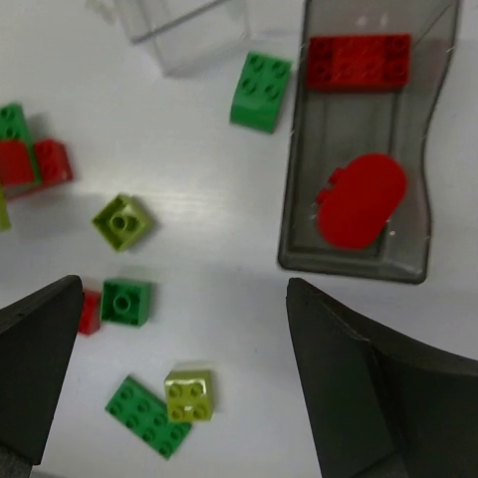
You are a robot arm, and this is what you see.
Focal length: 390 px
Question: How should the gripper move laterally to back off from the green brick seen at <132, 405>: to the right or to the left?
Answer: Right

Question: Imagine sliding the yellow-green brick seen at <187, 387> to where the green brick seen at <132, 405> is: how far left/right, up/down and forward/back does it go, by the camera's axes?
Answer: Left by 4.3 cm, down by 2.2 cm and forward by 1.9 cm

